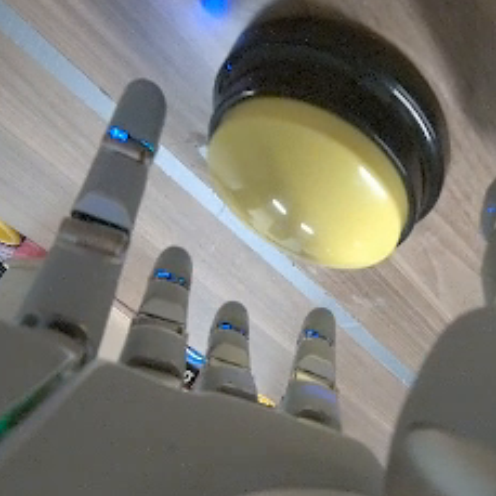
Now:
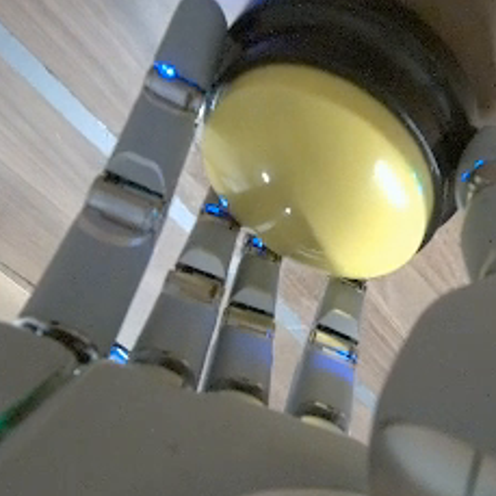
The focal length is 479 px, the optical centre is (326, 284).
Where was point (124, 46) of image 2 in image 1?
[170, 63]
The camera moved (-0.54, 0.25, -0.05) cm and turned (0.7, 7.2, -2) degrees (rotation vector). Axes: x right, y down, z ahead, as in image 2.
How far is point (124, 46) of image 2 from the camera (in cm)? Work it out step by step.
In image 1: (170, 63)
Lens distortion: small, but non-square pixels can throw off triangulation
Depth by eye: about 17.5 cm
